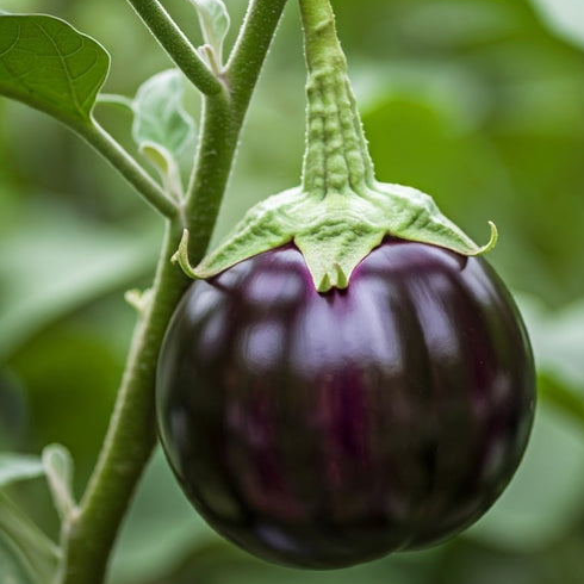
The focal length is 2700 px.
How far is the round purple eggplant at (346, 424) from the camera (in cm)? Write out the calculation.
Edge pixels: (156, 398), (537, 398)
True size ≈ 8.9 cm
Size in pixels = 537 − 156 = 381 px
Depth = focal length × true size / size in pixels = 2700 × 8.9 / 381 = 63.1 cm
